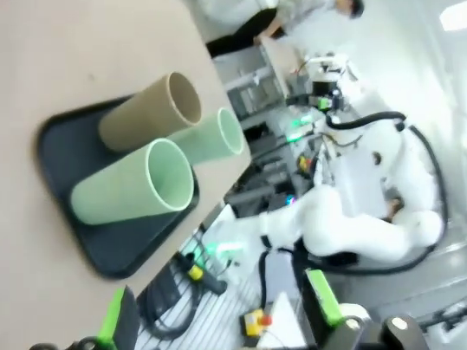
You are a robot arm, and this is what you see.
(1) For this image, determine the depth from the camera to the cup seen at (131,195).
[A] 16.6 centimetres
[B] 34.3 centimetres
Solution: B
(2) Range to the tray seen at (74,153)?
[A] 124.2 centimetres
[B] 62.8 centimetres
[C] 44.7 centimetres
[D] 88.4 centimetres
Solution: C
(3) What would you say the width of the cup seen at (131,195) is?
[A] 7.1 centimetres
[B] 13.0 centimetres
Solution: A
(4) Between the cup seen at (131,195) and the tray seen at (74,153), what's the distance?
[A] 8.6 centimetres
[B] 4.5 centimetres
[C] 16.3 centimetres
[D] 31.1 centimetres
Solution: C
